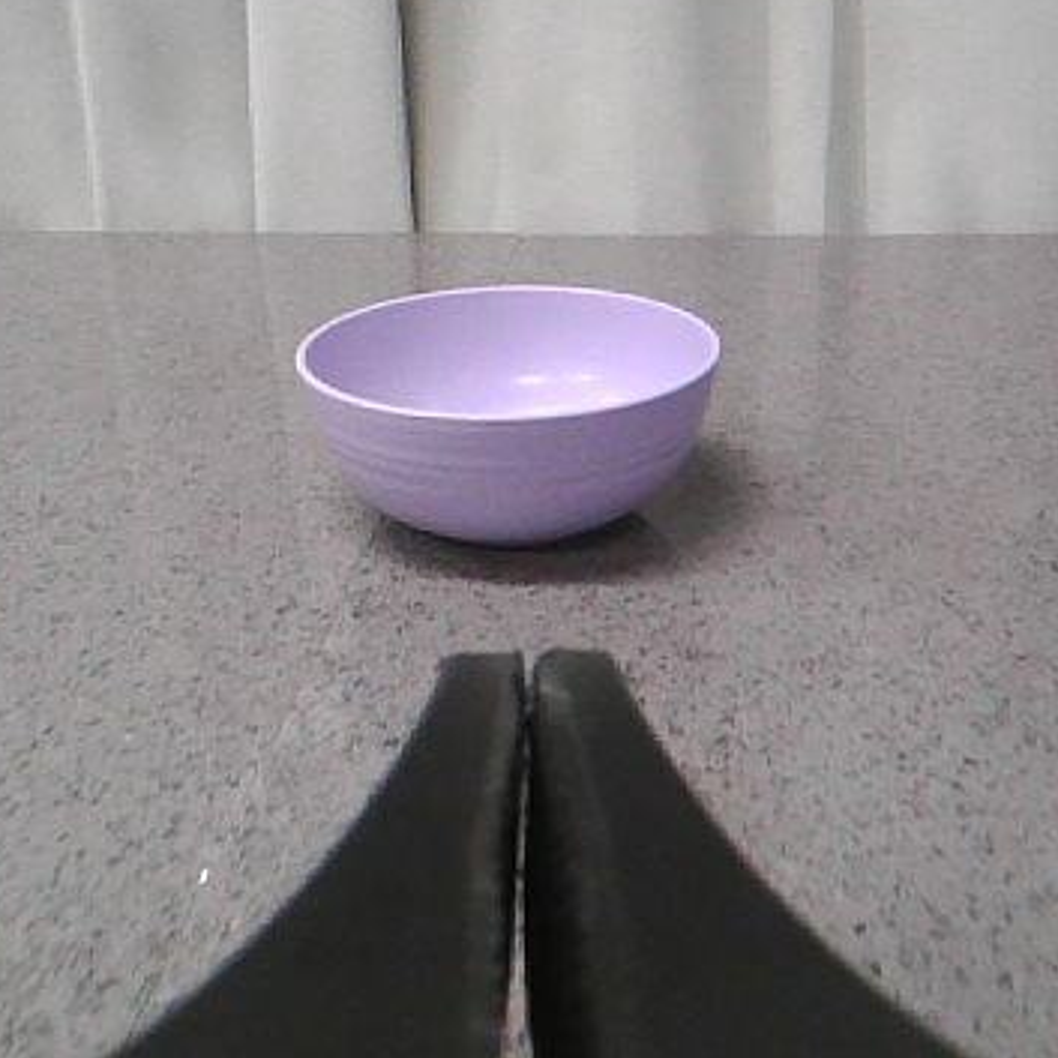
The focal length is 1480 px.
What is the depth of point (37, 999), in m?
0.282
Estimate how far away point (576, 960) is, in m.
0.080
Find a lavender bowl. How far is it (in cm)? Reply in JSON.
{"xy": [505, 370], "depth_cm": 52.2}
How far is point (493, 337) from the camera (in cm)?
52.2
